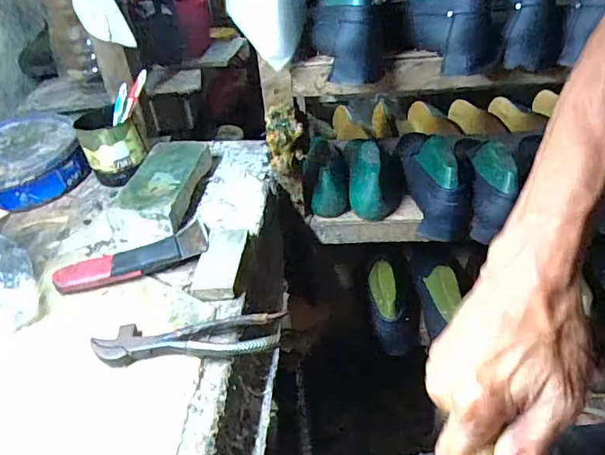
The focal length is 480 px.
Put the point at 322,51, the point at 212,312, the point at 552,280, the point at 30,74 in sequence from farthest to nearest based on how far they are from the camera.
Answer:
the point at 30,74, the point at 322,51, the point at 212,312, the point at 552,280

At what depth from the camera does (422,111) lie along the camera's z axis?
1.23m

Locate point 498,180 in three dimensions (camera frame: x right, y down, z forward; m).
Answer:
(0.274, -0.065, 0.675)

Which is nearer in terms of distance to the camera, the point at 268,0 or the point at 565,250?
the point at 565,250

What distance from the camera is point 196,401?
427 millimetres

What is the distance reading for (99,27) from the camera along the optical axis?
748 mm

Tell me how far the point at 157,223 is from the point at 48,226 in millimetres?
180

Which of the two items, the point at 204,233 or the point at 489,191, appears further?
the point at 489,191

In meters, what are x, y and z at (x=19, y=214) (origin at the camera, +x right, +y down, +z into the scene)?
(-0.411, -0.019, 0.697)

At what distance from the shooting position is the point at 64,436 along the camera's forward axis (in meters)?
0.41

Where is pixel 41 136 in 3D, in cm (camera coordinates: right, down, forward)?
(-41.8, -14.6, 76.8)

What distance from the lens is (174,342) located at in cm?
46.8

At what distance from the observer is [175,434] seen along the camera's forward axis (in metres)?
0.40

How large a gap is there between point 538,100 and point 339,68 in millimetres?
731

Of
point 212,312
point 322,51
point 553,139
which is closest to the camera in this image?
point 553,139

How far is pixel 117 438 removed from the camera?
406mm

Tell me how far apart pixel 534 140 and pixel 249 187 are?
21.35 inches

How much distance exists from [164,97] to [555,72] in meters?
0.72

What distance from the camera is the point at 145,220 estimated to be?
60.9cm

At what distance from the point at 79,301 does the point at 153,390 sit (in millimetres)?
173

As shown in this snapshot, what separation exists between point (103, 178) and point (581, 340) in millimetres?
662

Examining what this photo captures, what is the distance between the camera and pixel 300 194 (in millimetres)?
751

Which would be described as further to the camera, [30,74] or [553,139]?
[30,74]
